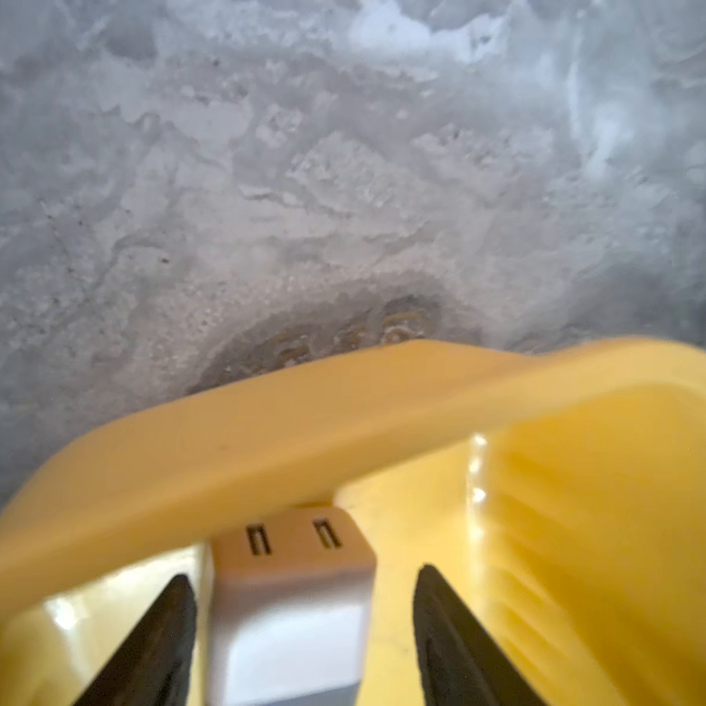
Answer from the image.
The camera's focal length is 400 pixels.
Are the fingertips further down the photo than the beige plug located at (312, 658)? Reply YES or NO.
NO.
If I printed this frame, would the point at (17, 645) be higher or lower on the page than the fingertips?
Lower.
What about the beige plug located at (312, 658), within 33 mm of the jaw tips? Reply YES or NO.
YES.
